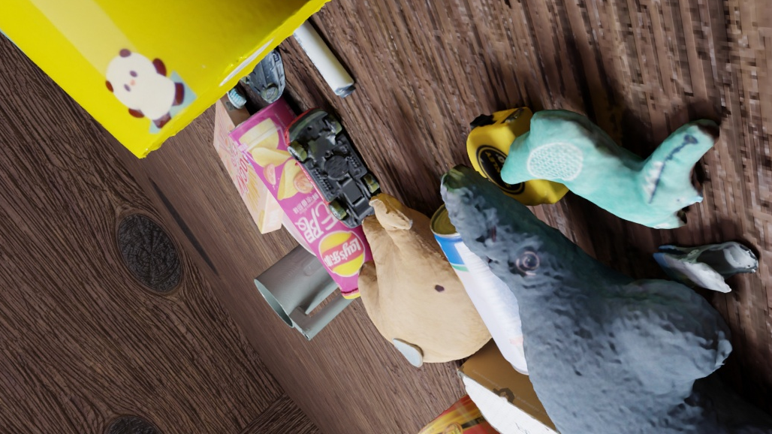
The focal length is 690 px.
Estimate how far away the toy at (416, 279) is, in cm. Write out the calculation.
Opposite edges: (372, 198), (457, 360)
Real size across the view: about 15.3 cm
Size in the image = sqrt((457 - 372)^2 + (360 - 198)^2) = 183 px
Distance from the camera = focal length * real size / size in the image = 690 * 15.3 / 183 = 57.7 cm
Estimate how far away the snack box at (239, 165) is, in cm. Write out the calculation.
Opposite edges: (221, 98), (266, 233)
Real size across the view: about 16.6 cm
Size in the image = sqrt((266 - 221)^2 + (233 - 98)^2) = 142 px
Distance from the camera = focal length * real size / size in the image = 690 * 16.6 / 142 = 80.7 cm
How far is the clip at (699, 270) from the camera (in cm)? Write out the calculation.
Opposite edges: (661, 267), (758, 262)
Real size across the view: about 4.9 cm
Size in the image = sqrt((758 - 661)^2 + (267 - 262)^2) = 97 px
Distance from the camera = focal length * real size / size in the image = 690 * 4.9 / 97 = 34.9 cm
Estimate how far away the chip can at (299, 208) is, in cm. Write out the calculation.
Opposite edges: (244, 120), (358, 294)
Real size across the view: about 21.3 cm
Size in the image = sqrt((358 - 244)^2 + (294 - 120)^2) = 208 px
Distance from the camera = focal length * real size / size in the image = 690 * 21.3 / 208 = 70.7 cm
